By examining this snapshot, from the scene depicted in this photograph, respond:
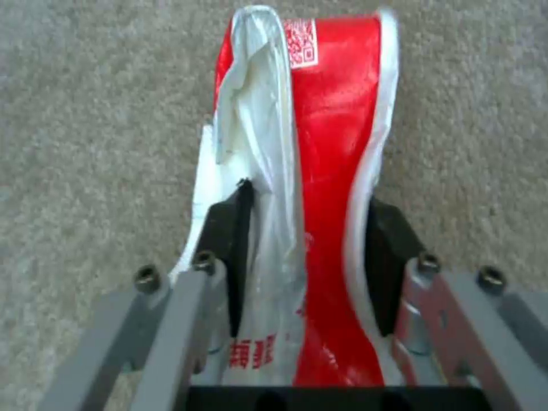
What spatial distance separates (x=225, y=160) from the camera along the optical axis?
124 millimetres

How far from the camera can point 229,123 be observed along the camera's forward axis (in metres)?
0.120

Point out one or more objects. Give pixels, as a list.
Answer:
- red-and-white packet [329,170]

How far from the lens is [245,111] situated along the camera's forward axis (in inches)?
4.54
